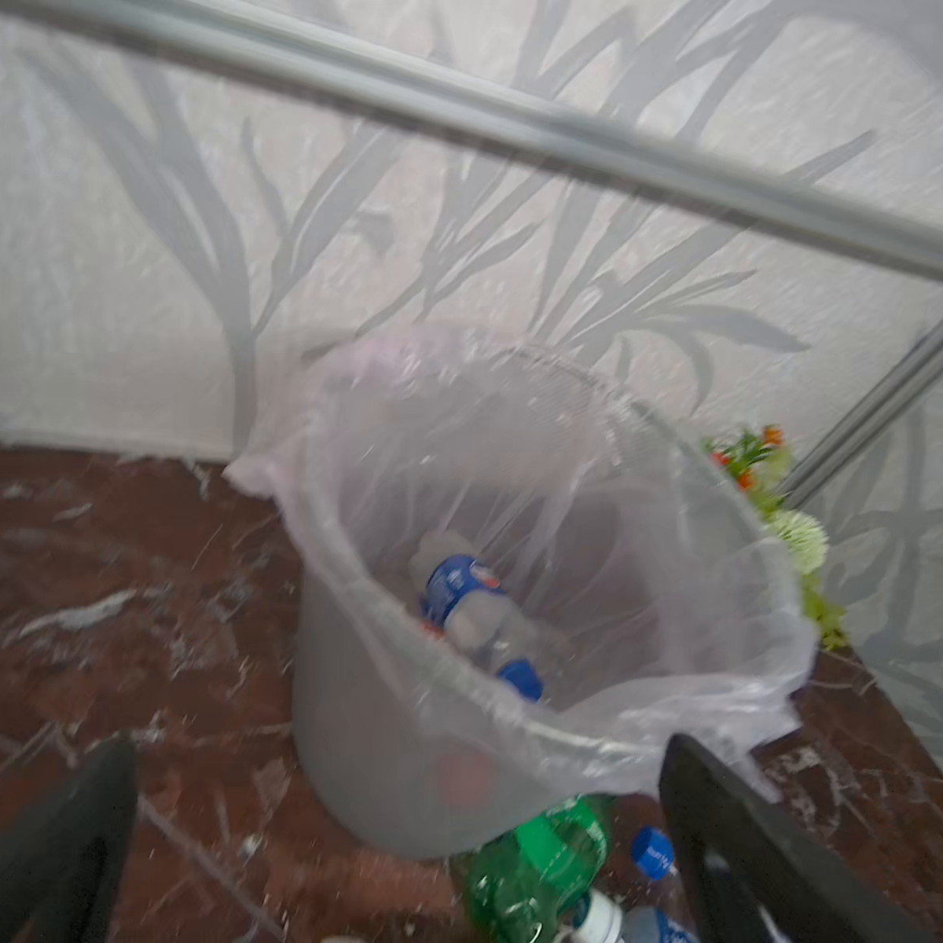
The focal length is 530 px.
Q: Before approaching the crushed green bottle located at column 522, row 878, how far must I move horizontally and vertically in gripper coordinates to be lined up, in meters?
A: You'd move 0.087m to the right and 0.301m down.
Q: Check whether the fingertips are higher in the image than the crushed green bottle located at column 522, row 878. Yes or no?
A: Yes.
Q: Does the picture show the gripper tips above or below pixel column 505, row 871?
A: In the picture, the gripper tips are above pixel column 505, row 871.
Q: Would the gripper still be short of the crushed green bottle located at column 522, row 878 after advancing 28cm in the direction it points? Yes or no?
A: no
